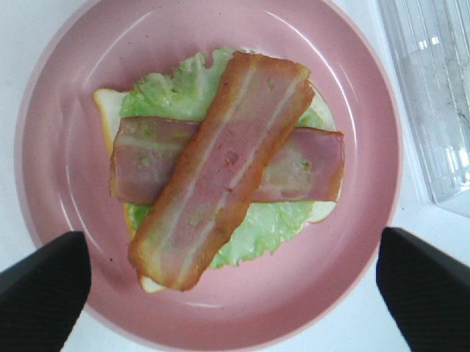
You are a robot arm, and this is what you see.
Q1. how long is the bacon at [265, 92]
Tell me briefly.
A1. Best guess, 5.0 inches.

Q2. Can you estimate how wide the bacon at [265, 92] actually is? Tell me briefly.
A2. About 1.7 inches across.

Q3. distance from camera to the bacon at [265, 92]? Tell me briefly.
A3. Looks like 7.3 inches.

